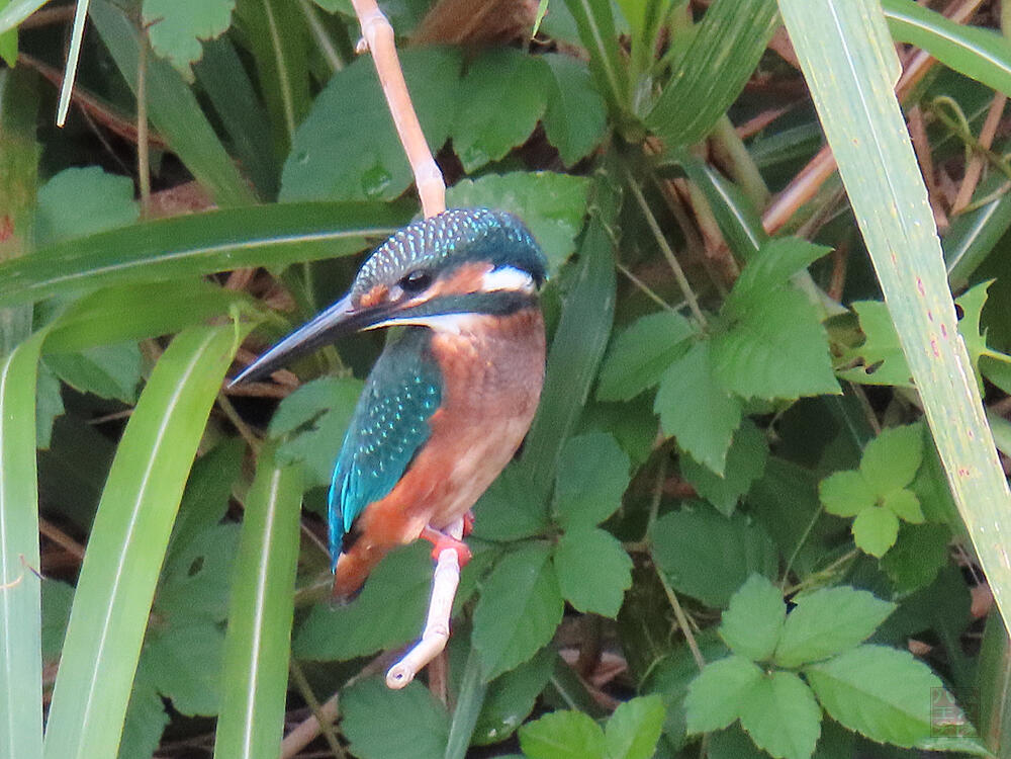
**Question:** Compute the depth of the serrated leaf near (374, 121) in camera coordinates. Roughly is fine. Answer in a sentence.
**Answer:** In camera coordinates, the serrated leaf near (374, 121) has a depth of 18 inches.

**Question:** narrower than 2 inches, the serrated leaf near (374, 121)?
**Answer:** yes

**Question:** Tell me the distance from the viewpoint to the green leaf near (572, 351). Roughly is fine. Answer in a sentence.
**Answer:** From the lens, the green leaf near (572, 351) is about 18 inches away.

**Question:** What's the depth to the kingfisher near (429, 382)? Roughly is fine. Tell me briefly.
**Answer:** The depth at the kingfisher near (429, 382) is 16 inches.

